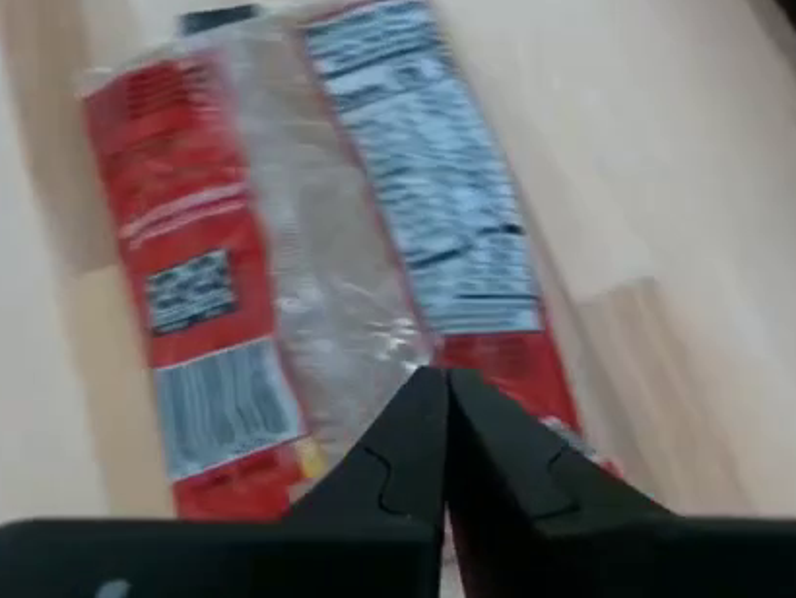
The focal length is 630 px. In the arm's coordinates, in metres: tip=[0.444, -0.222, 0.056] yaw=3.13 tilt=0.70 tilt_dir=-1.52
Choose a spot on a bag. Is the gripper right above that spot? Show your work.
Bag: at (334, 418)
Going straight down, the gripper lands at: (436, 426)
Gap right in the image ~ -0.025 m
Gap up in the image ~ 0.001 m
Image right, in the arm's axes = (cos(yaw), sin(yaw)) = (cos(3.13), sin(3.13)) = (-1.000, 0.012)
Image up, in the arm's axes = (-sin(yaw), cos(yaw)) = (-0.012, -1.000)
Move = gap right * image right + gap up * image up = -0.025 * (-1.000, 0.012) + 0.001 * (-0.012, -1.000) = (0.025, -0.001) m
Goal = tip + move = (0.444, -0.222) + (0.025, -0.001) = (0.469, -0.223) m
Length of the move = sqrt(0.025**2 + (-0.001)**2) = 0.025 m
Lined up (within 0.02 m)? 0.025 >= 0.02, so no
